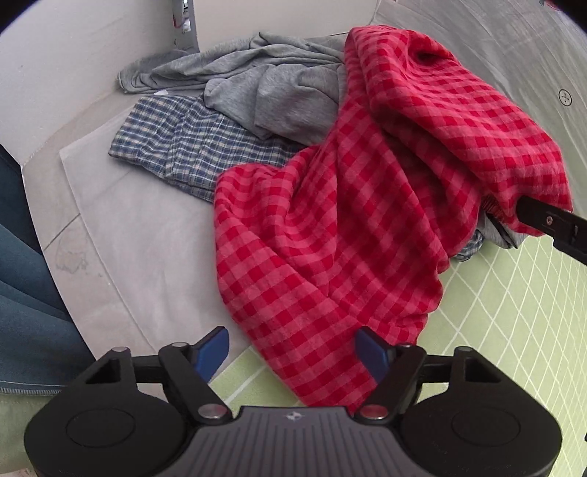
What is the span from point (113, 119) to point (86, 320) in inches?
8.38

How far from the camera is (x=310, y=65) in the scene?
0.726 ft

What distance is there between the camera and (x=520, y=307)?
0.250 metres

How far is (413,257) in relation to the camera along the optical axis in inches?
6.67

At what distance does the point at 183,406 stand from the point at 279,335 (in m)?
0.096

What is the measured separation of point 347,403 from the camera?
157mm

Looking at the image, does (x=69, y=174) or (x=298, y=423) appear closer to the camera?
(x=298, y=423)

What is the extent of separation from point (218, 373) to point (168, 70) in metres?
0.306

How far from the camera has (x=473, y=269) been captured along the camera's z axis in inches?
9.73

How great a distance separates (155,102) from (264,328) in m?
0.241

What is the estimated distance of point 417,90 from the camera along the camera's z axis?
14.2 cm

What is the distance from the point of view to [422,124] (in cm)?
13.3

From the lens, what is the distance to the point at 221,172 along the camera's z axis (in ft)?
0.722

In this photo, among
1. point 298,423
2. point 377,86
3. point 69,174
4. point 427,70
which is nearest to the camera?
point 298,423

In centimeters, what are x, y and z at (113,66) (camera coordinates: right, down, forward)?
(-21.9, -24.7, 21.1)

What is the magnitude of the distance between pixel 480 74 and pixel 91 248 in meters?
0.623

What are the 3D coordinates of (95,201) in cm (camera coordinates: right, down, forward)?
(-18.1, -6.2, 20.1)

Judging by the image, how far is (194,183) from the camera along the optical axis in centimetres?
20.9

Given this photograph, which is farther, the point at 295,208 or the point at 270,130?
the point at 270,130

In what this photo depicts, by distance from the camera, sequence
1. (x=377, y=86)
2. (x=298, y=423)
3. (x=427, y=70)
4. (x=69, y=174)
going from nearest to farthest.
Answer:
(x=298, y=423)
(x=377, y=86)
(x=427, y=70)
(x=69, y=174)

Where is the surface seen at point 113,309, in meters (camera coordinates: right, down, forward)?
(-0.143, 0.032, 0.184)

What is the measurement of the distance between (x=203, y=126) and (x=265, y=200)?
12.1cm
